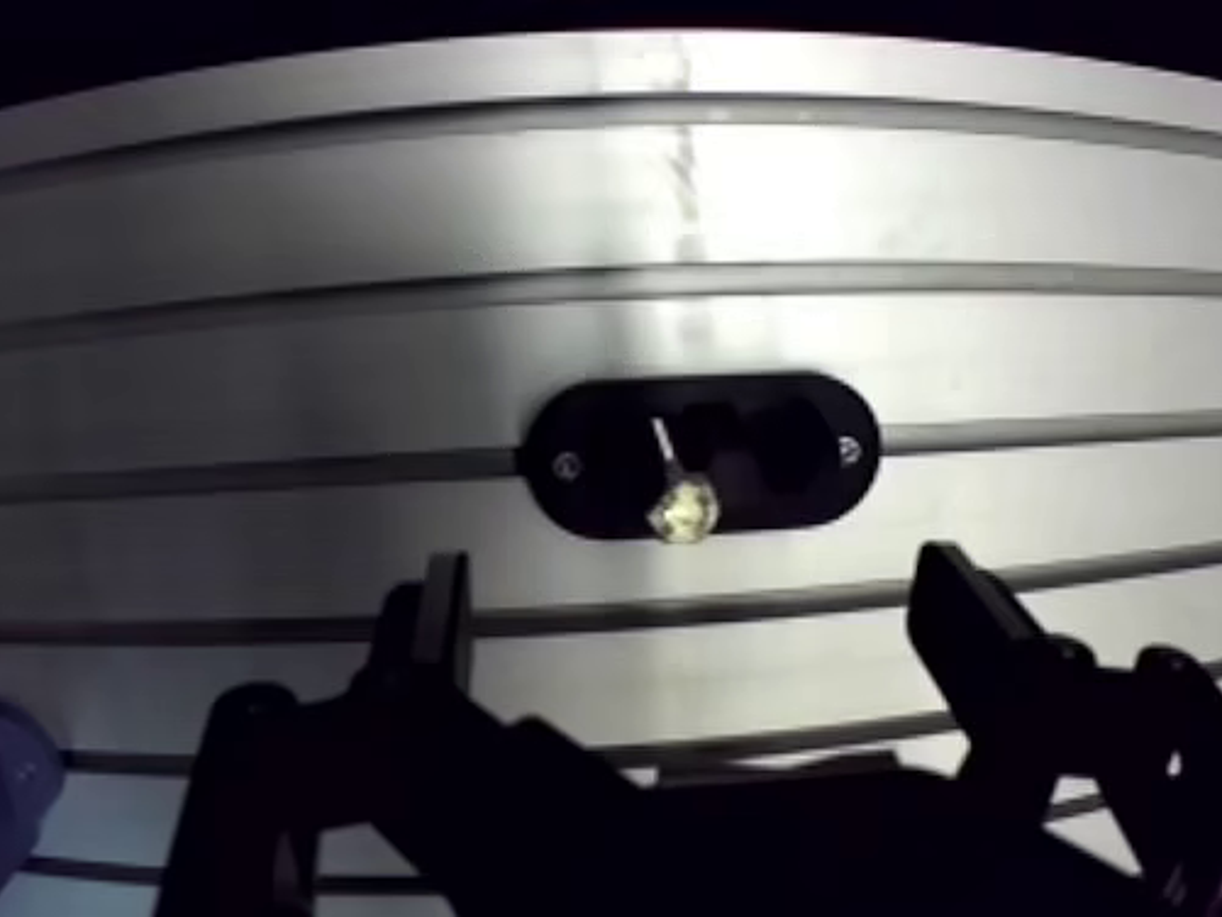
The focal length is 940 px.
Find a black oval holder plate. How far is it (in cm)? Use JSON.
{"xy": [784, 476], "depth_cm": 25.8}
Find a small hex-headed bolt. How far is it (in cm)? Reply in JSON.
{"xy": [681, 508], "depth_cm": 22.0}
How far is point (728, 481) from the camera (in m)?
0.26
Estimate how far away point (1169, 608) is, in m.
0.28
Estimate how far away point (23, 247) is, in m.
0.26
